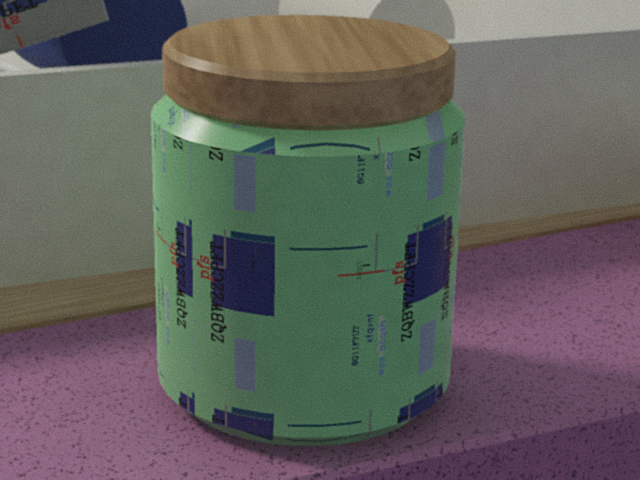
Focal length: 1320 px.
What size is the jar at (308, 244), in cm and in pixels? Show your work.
True size ≈ 12.7 cm
Edges: (308, 15), (308, 445)
Size in the image = 445 − 15 = 430 px
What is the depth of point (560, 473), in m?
0.385
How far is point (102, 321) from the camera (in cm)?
43.9
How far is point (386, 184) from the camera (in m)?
0.335
